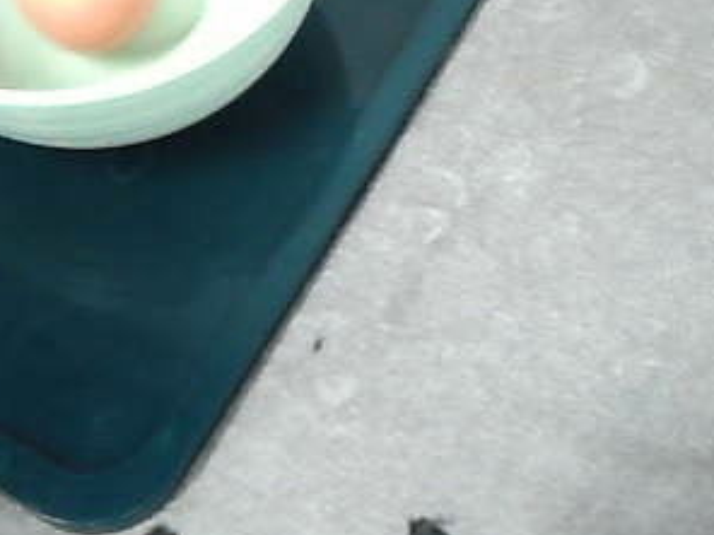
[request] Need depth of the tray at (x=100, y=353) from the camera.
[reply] About 27.8 cm
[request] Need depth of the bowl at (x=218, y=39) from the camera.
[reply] About 25.7 cm
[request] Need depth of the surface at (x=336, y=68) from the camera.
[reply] About 31.5 cm
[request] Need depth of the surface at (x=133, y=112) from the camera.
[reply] About 26.5 cm
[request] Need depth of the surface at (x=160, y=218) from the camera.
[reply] About 29.6 cm
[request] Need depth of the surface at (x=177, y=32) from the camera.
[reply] About 31.7 cm
